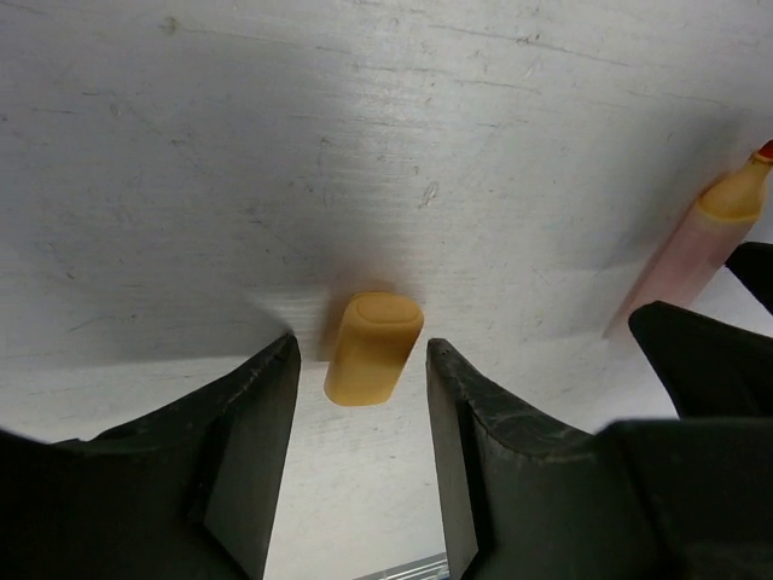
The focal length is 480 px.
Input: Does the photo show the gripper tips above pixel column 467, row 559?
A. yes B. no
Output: A
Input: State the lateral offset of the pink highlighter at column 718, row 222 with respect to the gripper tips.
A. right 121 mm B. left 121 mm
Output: A
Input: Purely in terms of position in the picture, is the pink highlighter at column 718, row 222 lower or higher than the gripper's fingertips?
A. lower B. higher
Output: B
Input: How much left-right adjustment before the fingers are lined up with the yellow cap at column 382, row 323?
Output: Right 7 mm
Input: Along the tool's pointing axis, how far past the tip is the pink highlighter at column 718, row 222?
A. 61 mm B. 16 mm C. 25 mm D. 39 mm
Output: D
